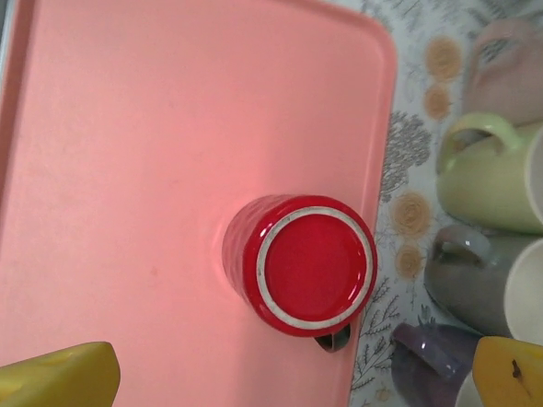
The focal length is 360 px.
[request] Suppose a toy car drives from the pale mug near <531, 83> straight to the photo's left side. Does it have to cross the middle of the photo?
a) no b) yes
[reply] b
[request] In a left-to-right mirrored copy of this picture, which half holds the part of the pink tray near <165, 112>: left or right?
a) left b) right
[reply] b
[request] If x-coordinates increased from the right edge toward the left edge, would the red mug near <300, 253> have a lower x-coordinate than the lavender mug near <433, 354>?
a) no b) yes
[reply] a
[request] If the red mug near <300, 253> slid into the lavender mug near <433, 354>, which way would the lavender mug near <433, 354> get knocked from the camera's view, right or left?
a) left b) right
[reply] b
